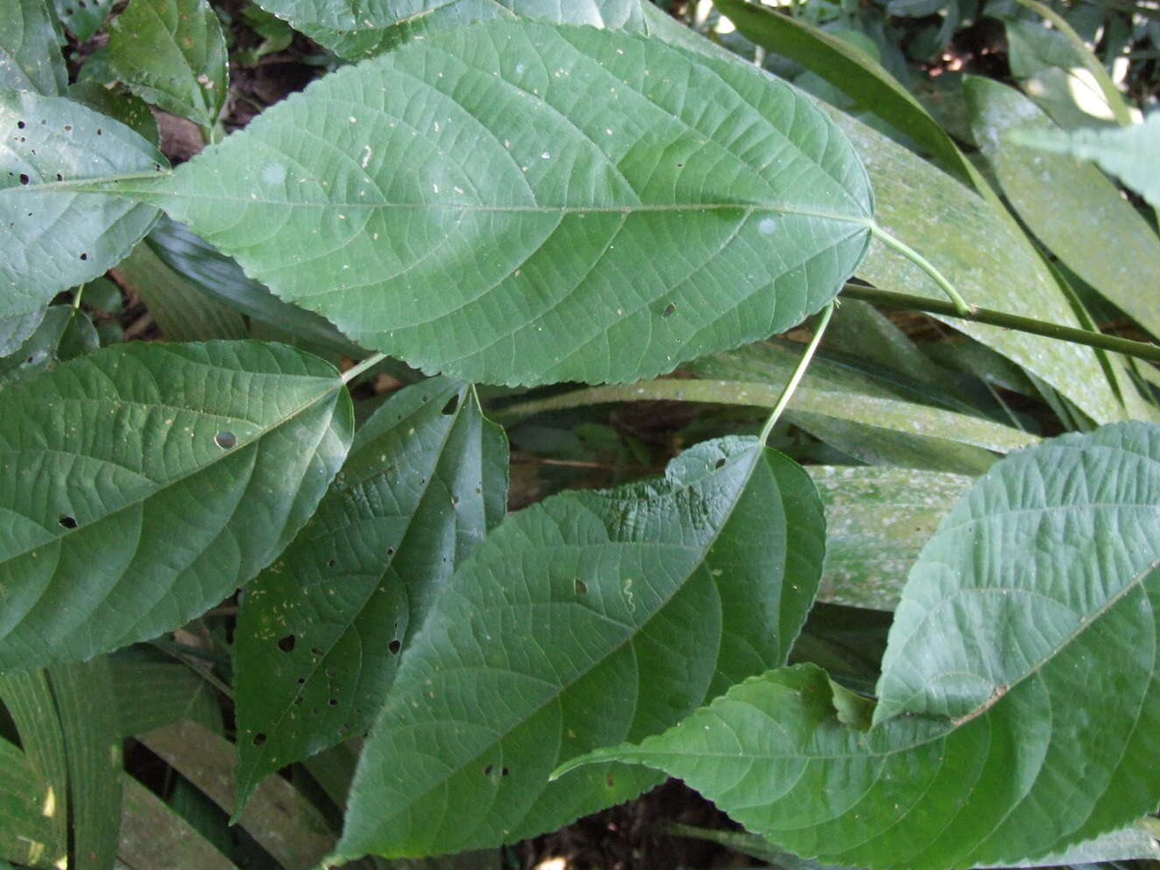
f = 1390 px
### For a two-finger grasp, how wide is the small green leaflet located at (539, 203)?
roughly 11 cm

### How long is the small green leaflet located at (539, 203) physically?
roughly 24 cm

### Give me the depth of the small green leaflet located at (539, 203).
roughly 45 cm

